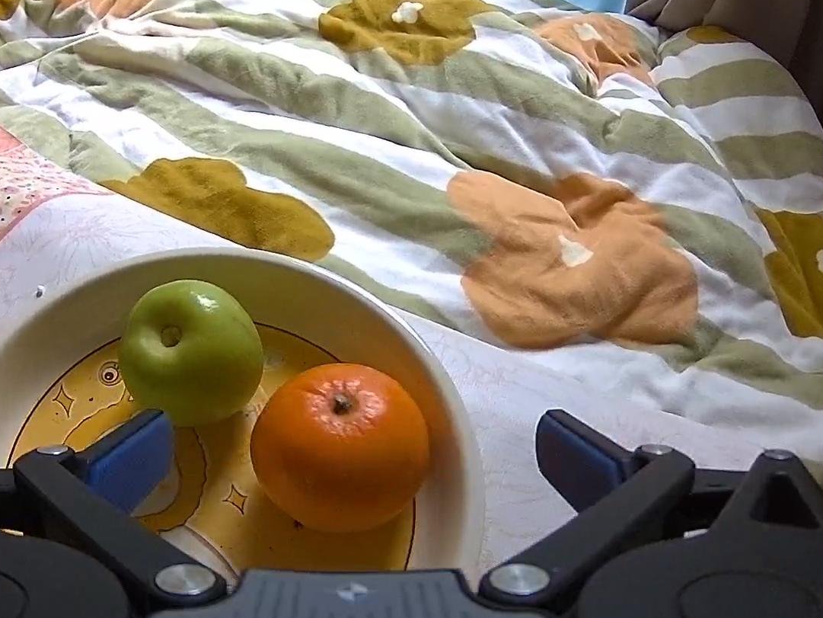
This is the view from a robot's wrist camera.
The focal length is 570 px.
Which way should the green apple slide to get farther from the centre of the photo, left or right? left
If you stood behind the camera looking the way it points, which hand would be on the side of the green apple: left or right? left
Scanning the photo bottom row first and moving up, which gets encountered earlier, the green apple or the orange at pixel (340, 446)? the orange
